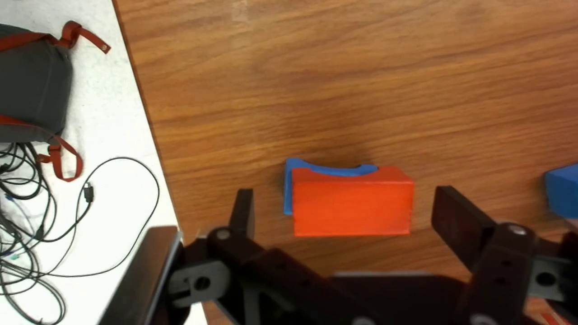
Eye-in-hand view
[INFO] the floor at (108, 112) observed depth (m): 0.914
[INFO] d(the floor at (108, 112), the red-strapped dark bag at (36, 85)) (m): 0.165
[INFO] d_depth(the red-strapped dark bag at (36, 85), the spot at (305, 234)) (m): 0.626
[INFO] range the spot at (185, 14) to the spot at (21, 285) (m): 1.215
[INFO] dist the spot at (215, 97) to the spot at (287, 305) (m): 0.160
[INFO] d(the spot at (468, 46), the spot at (305, 234)) (m): 0.154
